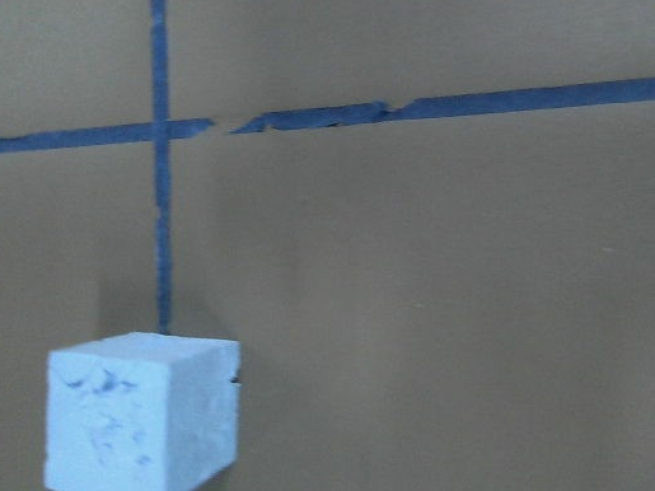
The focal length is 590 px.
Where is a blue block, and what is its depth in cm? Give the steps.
Location: (141, 405)
Opposite edges: (48, 417), (236, 424)
Size in pixels = sqrt((236 - 48)^2 + (424 - 417)^2) = 188 px
Actual size: about 8.4 cm
Depth = focal length * actual size / size in pixels = 590 * 8.4 / 188 = 26.4 cm
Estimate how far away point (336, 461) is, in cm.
28.8
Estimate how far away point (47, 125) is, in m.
0.336
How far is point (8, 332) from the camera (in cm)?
33.8
